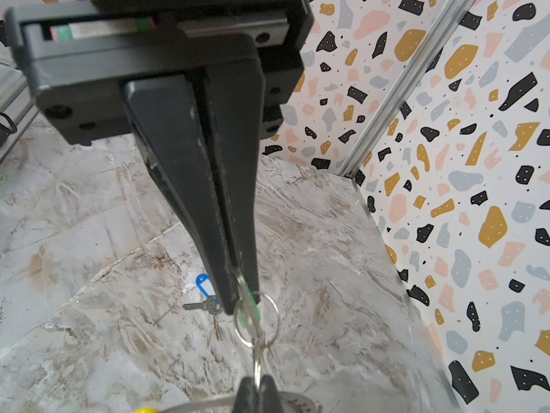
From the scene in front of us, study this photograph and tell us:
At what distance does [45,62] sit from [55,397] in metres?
0.324

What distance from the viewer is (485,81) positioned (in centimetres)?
58.2

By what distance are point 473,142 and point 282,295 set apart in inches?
17.32

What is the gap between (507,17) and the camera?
1.871 ft

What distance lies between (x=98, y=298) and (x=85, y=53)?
346mm

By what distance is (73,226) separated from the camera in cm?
40.6

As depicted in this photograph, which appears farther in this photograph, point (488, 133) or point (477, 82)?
point (477, 82)

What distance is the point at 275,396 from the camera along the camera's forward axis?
0.081m

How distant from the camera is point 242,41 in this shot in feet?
0.348

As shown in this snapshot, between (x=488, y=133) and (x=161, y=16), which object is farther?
(x=488, y=133)

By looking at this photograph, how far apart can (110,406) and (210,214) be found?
0.992ft

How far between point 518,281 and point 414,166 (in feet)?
0.970

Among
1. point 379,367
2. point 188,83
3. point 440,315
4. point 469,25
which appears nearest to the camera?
point 188,83

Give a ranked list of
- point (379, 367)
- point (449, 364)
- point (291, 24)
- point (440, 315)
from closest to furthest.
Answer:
point (291, 24)
point (379, 367)
point (449, 364)
point (440, 315)

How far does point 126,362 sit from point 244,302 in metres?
0.294

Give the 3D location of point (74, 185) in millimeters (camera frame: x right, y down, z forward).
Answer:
(-315, -31, 453)

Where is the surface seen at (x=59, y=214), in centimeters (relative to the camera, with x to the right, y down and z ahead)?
(-30.7, 1.2, 40.8)

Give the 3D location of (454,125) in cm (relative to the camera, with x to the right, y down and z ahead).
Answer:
(35.1, -14.8, 62.3)

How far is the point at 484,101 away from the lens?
577 millimetres

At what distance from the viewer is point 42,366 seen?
287 millimetres

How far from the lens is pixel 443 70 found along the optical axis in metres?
0.671

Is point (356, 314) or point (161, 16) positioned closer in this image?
point (161, 16)

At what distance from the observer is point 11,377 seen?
272 millimetres
